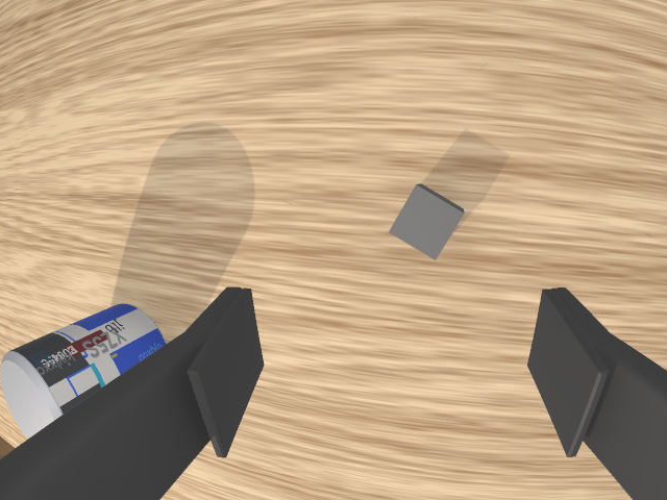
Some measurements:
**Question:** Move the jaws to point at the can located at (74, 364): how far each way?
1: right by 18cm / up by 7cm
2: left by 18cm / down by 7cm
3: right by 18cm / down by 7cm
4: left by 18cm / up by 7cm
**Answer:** 2

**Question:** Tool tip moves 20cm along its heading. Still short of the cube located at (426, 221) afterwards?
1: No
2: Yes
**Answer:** 1

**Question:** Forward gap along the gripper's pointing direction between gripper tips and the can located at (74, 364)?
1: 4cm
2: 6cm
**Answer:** 2

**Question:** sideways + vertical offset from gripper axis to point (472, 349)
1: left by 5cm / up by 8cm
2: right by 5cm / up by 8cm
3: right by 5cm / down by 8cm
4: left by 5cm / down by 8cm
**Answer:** 3

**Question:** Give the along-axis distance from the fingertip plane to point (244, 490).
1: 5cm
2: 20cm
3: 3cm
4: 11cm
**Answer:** 4

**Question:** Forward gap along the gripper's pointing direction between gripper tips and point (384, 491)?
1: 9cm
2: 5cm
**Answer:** 1

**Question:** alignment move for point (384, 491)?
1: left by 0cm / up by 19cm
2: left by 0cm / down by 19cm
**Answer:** 2

